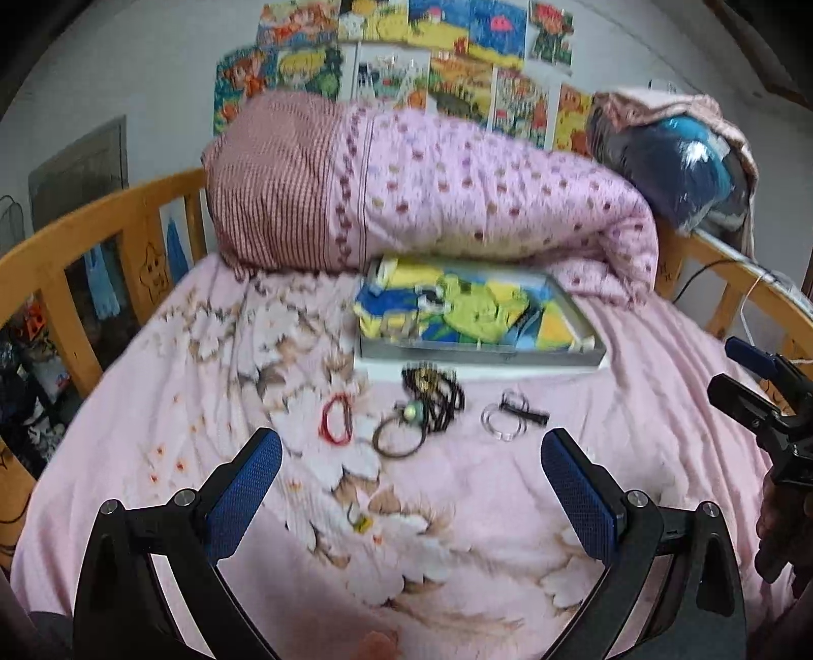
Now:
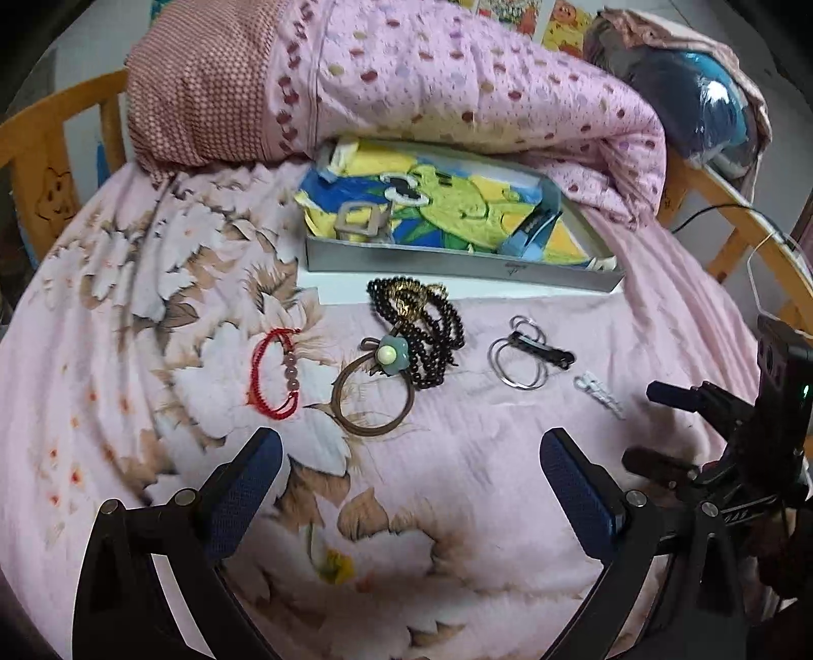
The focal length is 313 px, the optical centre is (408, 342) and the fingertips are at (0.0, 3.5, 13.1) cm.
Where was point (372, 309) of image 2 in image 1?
[403, 385]
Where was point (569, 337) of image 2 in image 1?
[549, 403]
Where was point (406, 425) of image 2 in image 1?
[419, 454]
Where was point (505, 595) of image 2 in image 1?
[473, 563]
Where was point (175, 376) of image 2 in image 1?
[270, 415]
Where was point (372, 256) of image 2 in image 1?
[405, 351]
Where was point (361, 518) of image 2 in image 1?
[383, 504]
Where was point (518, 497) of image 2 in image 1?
[489, 502]
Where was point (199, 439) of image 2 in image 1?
[286, 452]
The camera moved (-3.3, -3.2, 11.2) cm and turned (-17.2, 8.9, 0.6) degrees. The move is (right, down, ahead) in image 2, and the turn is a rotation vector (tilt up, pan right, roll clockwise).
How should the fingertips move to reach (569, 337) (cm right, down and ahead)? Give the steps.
In image 1: (549, 403)
Lens distortion: small
Without the rotation = (549, 403) rotated by (17.2, -8.9, -0.6) degrees = (493, 306)
Parallax in x = 493 - 569 = -76 px
Pixels from centre = 493 - 408 = 85 px
Depth = (focal length · move right - pixels from centre · move ahead) / parallax = (313 · (-3.3) - 85 · 11.2) / (-76) = (-1032.9 - 952) / (-76) = -1984.9 / (-76) = 26.1 cm
Right of the camera ≈ 14.9 cm
Down from the camera ≈ -0.4 cm
From the fingertips = (right, down, depth) - fingertips = (14.9, -0.4, 26.1) - (0.0, 3.5, 13.1) = (14.9, -3.9, 13.0) cm
Between the fingers? no
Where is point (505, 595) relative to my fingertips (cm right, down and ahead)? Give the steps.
In image 1: (473, 563)
Lens distortion: too large to triangulate
Estimated depth ≈ 11.4 cm
Right of the camera ≈ 4.9 cm
Down from the camera ≈ 12.9 cm
From the fingertips = (right, down, depth) - fingertips = (4.9, 12.9, 11.4) - (0.0, 3.5, 13.1) = (4.9, 9.4, -1.7) cm
Between the fingers? no
